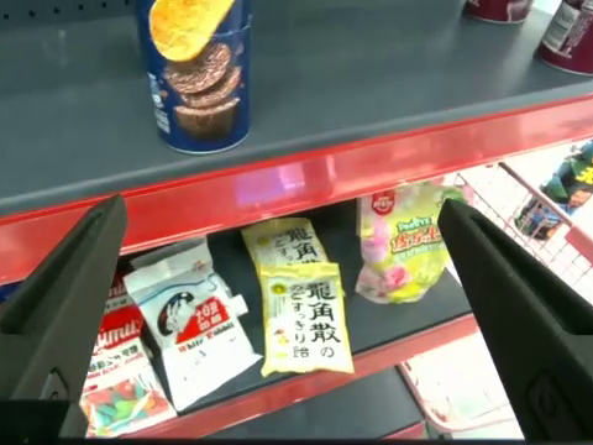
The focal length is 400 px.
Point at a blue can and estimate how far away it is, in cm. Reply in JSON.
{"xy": [194, 38], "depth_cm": 21.3}
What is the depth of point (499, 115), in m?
0.305
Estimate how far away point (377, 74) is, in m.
0.343
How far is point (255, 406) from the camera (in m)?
0.582
